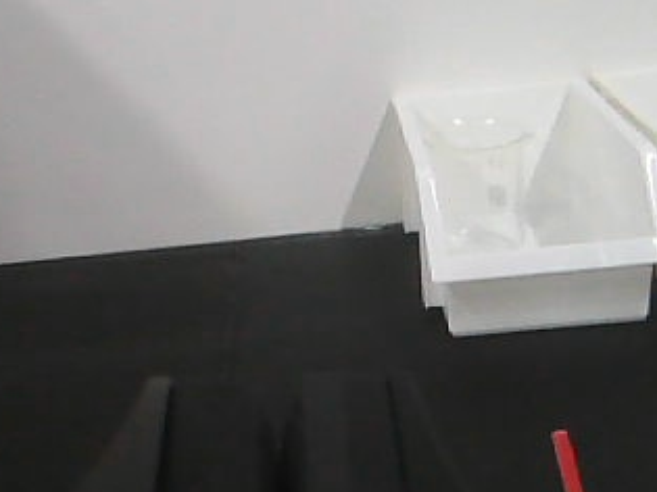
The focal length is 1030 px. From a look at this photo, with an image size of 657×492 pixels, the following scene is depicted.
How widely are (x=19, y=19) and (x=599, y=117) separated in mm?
458

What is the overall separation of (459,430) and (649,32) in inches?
16.11

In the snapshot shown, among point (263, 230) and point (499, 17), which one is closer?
point (499, 17)

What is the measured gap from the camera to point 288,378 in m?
0.668

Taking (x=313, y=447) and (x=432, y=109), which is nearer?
(x=313, y=447)

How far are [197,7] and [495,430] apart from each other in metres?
0.417

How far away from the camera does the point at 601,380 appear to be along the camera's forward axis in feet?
2.084

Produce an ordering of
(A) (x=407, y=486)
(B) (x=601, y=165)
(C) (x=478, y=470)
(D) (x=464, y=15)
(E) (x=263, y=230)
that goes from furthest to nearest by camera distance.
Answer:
1. (E) (x=263, y=230)
2. (D) (x=464, y=15)
3. (B) (x=601, y=165)
4. (C) (x=478, y=470)
5. (A) (x=407, y=486)

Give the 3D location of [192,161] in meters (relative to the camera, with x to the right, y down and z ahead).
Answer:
(-0.115, -0.071, 0.863)

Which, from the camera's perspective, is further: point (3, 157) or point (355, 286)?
point (3, 157)

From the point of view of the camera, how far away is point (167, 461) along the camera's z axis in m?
0.098

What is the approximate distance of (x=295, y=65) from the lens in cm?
83.5

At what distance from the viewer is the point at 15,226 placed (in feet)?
2.880

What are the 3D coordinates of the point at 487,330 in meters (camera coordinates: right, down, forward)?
(0.105, 0.056, 0.697)

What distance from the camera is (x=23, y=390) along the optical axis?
2.249 feet

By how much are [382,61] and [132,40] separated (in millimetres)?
205

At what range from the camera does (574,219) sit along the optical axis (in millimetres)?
794

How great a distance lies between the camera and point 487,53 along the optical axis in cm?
83.8

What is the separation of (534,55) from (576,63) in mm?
35

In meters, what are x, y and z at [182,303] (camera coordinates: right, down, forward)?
(-0.111, 0.044, 0.782)

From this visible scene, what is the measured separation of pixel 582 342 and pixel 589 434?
0.330 feet

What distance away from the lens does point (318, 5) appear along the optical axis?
81.6 cm

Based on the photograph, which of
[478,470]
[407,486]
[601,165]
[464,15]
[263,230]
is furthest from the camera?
[263,230]
